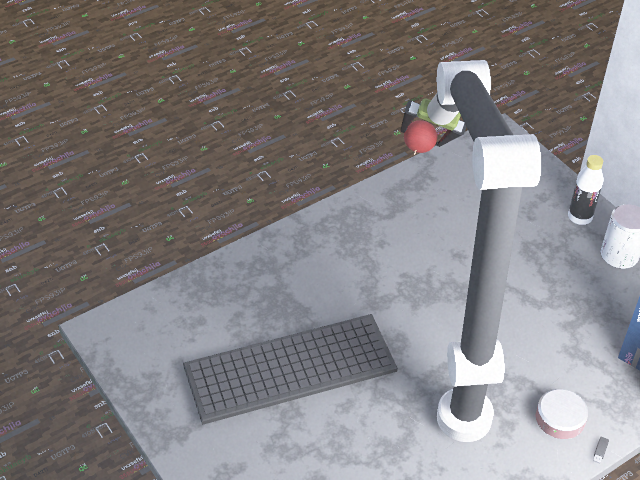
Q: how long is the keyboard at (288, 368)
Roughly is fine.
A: about 36 cm
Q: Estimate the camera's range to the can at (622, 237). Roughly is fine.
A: about 213 cm
